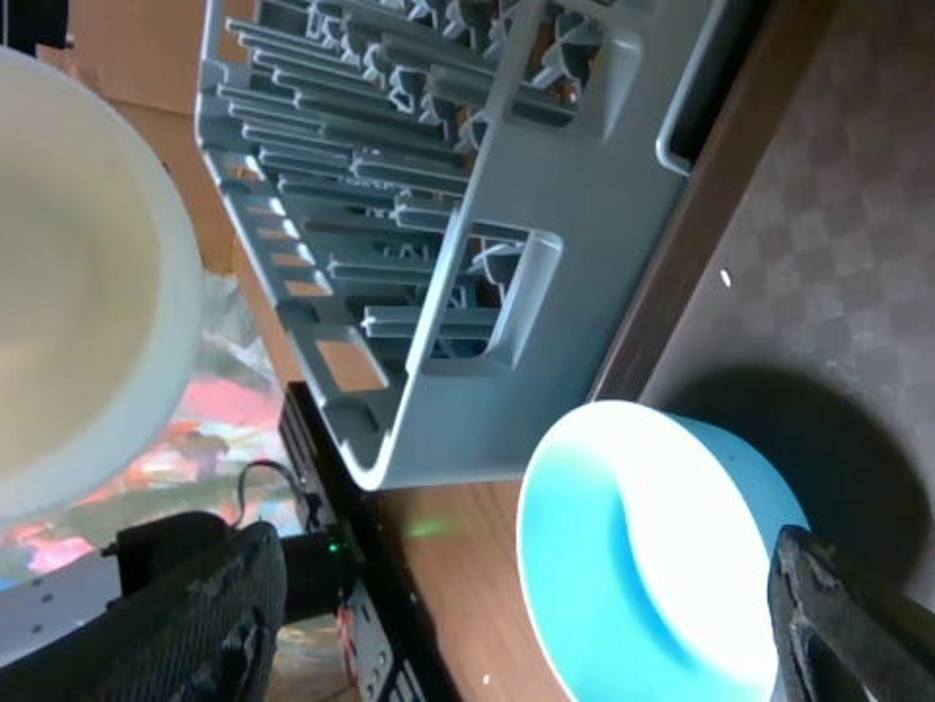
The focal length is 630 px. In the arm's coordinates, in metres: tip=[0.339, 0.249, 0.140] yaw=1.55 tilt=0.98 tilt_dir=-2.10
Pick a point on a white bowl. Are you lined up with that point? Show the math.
White bowl: at (49, 254)
Going straight down, the gripper lands at: (919, 467)
Offset right in the image ~ -0.159 m
Offset up in the image ~ 0.061 m
Image right, in the arm's axes = (cos(yaw), sin(yaw)) = (cos(1.55), sin(1.55)) = (0.021, 1.000)
Image up, in the arm's axes = (-sin(yaw), cos(yaw)) = (-1.000, 0.021)
Move = offset right * image right + offset up * image up = -0.159 * (0.021, 1.000) + 0.061 * (-1.000, 0.021) = (-0.064, -0.158) m
Target = tip + move = (0.339, 0.249) + (-0.064, -0.158) = (0.275, 0.091) m
Length of the move = sqrt((-0.064)**2 + (-0.158)**2) = 0.170 m
Lined up (within 0.02 m)? 0.170 >= 0.02, so no
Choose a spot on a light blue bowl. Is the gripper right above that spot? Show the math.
Light blue bowl: at (622, 660)
Going straight down, the gripper lands at: (919, 467)
Offset right in the image ~ -0.096 m
Offset up in the image ~ -0.089 m
Image right, in the arm's axes = (cos(yaw), sin(yaw)) = (cos(1.55), sin(1.55)) = (0.021, 1.000)
Image up, in the arm's axes = (-sin(yaw), cos(yaw)) = (-1.000, 0.021)
Move = offset right * image right + offset up * image up = -0.096 * (0.021, 1.000) + (-0.089) * (-1.000, 0.021) = (0.087, -0.098) m
Target = tip + move = (0.339, 0.249) + (0.087, -0.098) = (0.426, 0.151) m
Length of the move = sqrt(0.087**2 + (-0.098)**2) = 0.131 m
Lined up (within 0.02 m)? 0.131 >= 0.02, so no
